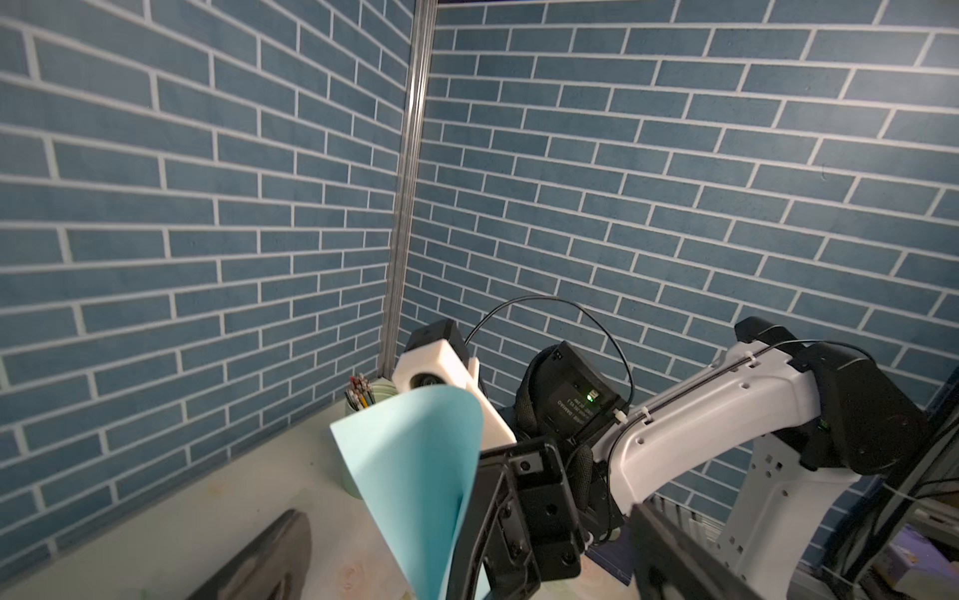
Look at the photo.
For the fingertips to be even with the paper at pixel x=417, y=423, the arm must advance 4.9 cm.
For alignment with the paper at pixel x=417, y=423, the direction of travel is left.
